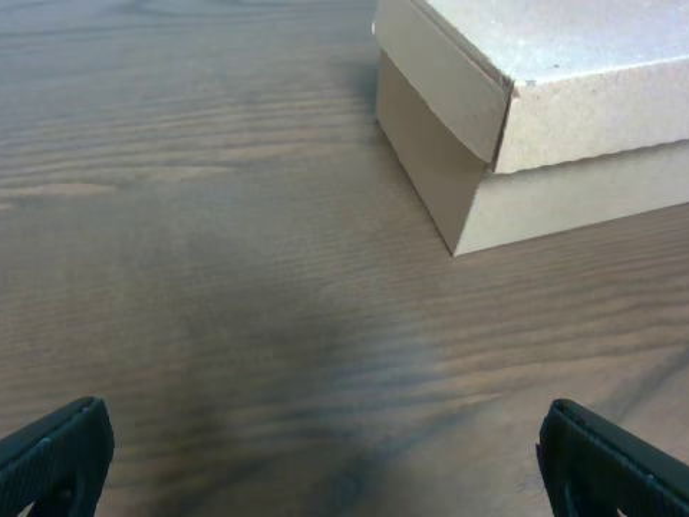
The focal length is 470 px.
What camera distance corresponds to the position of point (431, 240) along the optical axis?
27.1 centimetres

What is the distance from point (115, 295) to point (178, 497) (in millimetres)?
111

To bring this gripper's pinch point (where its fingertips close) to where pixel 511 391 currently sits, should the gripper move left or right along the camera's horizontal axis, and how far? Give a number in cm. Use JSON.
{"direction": "right", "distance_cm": 8.2}

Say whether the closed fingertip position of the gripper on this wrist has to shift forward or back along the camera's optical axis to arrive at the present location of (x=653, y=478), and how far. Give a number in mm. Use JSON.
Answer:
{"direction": "back", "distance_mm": 29}

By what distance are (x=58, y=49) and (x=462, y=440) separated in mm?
435

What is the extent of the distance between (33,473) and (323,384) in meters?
0.15

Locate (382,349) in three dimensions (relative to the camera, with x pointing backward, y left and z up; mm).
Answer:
(-228, -18, -44)

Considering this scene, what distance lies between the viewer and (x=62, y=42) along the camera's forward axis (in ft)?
1.29

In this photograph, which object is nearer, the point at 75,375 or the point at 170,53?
the point at 75,375

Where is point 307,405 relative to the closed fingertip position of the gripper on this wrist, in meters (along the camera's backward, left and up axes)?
(-0.115, 0.011, -0.033)

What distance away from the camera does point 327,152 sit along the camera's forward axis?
31.3 cm

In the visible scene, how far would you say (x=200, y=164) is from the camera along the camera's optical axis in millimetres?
304

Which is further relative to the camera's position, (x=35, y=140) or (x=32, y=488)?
(x=35, y=140)

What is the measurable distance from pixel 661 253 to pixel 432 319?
0.14 m

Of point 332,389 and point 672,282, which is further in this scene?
point 672,282

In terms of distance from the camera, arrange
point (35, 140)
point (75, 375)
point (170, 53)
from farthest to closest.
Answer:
point (170, 53) → point (35, 140) → point (75, 375)

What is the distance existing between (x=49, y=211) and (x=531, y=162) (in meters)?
0.27

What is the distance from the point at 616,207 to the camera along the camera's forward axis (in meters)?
0.27

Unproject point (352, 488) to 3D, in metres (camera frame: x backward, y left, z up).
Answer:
(-0.190, -0.003, -0.094)

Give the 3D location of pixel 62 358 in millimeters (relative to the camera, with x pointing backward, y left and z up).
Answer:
(-219, 138, -49)

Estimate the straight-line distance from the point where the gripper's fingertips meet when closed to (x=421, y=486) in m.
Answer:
0.12

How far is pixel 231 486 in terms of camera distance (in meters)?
0.19

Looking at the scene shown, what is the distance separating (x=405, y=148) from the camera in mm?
297

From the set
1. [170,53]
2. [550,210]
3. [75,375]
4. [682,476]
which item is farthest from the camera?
[170,53]

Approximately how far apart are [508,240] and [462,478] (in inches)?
5.20

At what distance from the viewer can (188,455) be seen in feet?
0.64

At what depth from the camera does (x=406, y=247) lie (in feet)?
0.87
